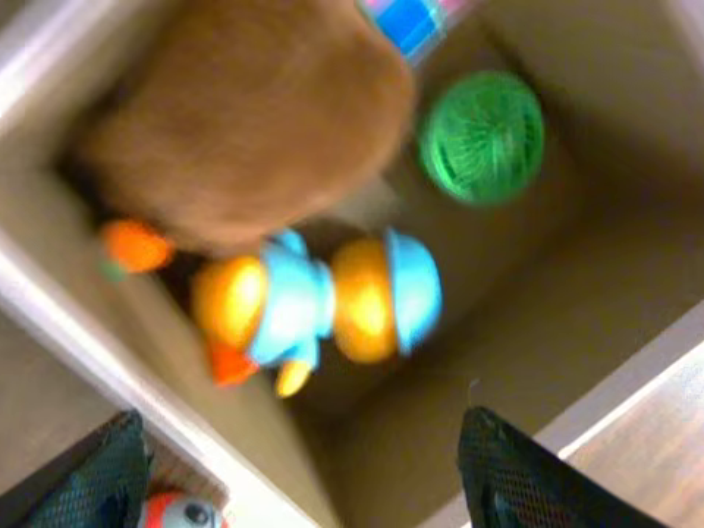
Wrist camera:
**Which lies nearer to the arm's fingertips, the orange-and-blue duck toy seen at x=275, y=301 or the container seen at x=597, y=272? Return JSON.**
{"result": "orange-and-blue duck toy"}

